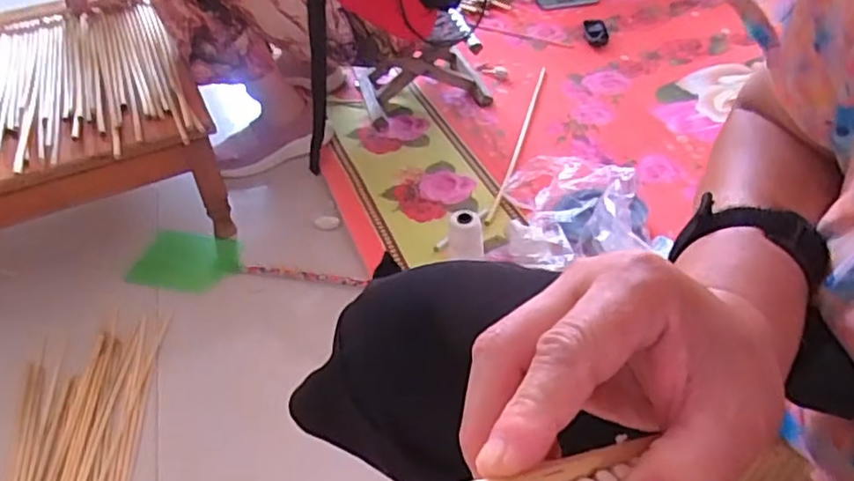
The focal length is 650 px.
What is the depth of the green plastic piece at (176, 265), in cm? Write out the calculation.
Endpoints: (141, 255), (240, 271)
Real span ≈ 17.3 cm
Span in the image = sqrt((240 - 141)^2 + (271 - 255)^2) = 100 px
Distance from the camera = focal length * real span / span in the image = 650 * 17.3 / 100 = 112.5 cm
